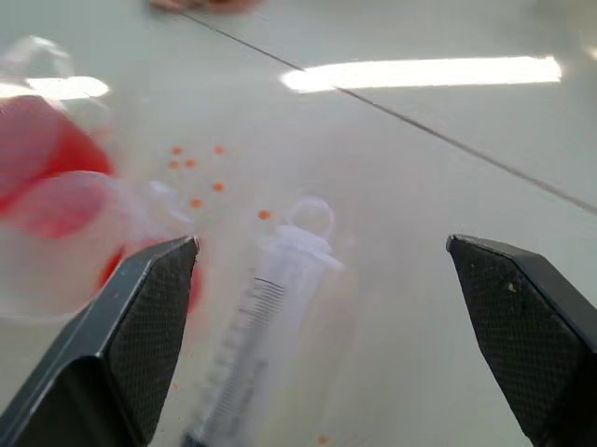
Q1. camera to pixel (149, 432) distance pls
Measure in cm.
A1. about 6.7 centimeters

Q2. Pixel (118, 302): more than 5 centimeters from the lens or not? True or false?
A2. true

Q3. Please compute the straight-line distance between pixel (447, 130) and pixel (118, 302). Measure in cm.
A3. about 26.5 centimeters

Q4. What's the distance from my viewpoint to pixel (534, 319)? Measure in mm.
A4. about 66 millimeters

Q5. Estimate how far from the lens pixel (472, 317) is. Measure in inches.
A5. about 3.6 inches

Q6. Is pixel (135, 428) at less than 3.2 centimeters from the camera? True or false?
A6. false

